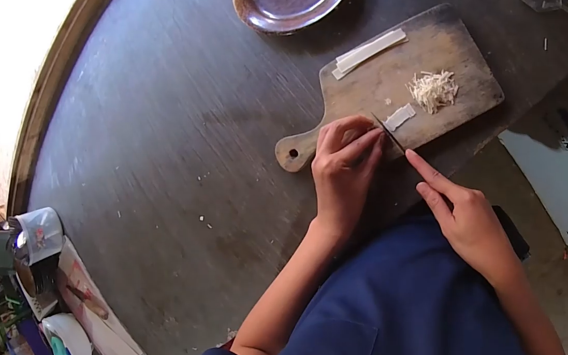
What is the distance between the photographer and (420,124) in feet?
1.269

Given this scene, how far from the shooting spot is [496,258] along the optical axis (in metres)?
0.279

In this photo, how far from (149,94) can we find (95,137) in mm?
211

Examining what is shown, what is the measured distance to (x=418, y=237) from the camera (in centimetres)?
38.6

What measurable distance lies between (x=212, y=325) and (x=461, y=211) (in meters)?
0.515

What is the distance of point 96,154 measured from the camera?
658 millimetres

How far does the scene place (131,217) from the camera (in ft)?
2.066

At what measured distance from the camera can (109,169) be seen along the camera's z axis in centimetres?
64.5

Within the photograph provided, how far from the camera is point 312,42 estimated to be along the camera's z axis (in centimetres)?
44.1

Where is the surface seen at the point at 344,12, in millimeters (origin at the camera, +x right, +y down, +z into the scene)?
(77, -243, 417)

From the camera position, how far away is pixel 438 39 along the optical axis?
0.362 metres

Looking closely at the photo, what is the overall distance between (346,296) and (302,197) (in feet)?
0.602

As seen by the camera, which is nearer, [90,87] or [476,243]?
[476,243]

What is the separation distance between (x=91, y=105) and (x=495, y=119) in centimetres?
81.4

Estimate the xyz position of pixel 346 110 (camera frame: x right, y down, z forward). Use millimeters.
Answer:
(83, -93, 423)

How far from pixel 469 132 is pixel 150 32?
1.975 feet

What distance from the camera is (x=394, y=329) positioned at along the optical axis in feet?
0.821

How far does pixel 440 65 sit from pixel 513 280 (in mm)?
289

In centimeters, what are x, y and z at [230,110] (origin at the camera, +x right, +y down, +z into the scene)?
(-8.8, -10.7, 50.4)

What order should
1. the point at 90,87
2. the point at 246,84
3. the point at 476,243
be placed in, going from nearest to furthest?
the point at 476,243 → the point at 246,84 → the point at 90,87

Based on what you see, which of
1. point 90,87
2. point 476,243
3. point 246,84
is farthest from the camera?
point 90,87
